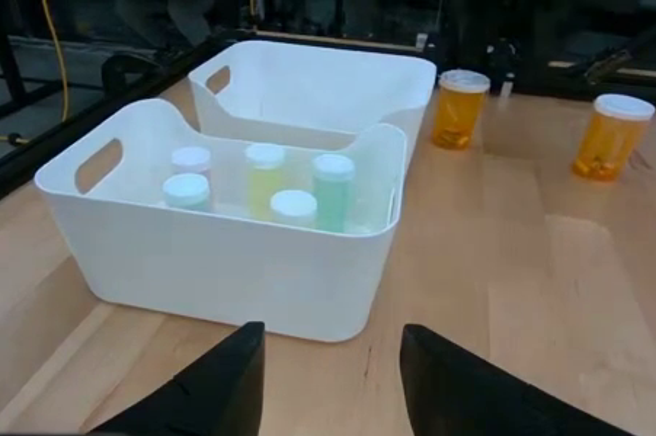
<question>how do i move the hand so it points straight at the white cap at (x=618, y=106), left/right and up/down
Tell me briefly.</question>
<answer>Approximately 26.8 cm to the right and 4.7 cm up.</answer>
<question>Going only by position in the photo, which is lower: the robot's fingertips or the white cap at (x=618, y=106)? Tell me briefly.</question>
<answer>In the photo, the robot's fingertips appear lower than the white cap at (x=618, y=106).</answer>
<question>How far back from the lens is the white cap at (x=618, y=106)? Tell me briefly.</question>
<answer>Looks like 39.8 cm.</answer>
